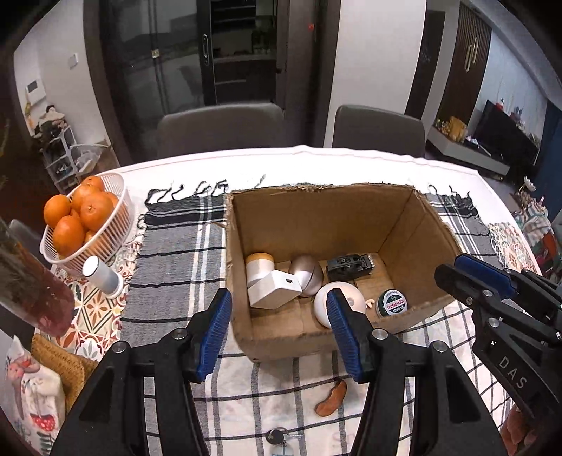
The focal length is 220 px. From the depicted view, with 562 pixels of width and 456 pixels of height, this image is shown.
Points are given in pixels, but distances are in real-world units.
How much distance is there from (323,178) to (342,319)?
0.423 m

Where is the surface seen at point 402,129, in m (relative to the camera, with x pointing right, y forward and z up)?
(0.418, 0.577, 0.371)

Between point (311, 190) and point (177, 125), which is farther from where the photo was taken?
point (177, 125)

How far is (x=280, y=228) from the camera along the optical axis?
259 mm

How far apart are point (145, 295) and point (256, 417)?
241 mm

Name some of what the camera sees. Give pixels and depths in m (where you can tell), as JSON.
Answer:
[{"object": "checked cloth", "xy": [175, 259], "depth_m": 0.330}, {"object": "round green tin", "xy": [392, 301], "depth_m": 0.260}, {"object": "brown curved scrap", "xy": [331, 398], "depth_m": 0.205}, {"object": "white dome", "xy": [321, 303]}, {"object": "cardboard box", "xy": [309, 217], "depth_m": 0.253}, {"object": "tan lid", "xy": [259, 256], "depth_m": 0.283}]

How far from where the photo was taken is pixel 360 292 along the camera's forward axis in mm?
271

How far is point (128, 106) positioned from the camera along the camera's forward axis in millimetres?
1044

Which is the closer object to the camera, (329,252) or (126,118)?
(329,252)

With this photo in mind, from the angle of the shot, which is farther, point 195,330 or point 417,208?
point 417,208

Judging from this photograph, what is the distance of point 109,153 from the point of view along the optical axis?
1134 mm

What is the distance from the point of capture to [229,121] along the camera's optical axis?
0.513 metres

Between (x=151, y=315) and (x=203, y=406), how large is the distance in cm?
15.3

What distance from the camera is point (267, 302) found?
0.253m

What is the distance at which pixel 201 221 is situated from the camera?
1.256ft

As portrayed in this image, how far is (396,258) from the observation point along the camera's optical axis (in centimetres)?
29.3

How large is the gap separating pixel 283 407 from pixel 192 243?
29.0cm

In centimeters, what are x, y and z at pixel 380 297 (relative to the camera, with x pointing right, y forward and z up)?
(14.0, 26.7, -8.1)
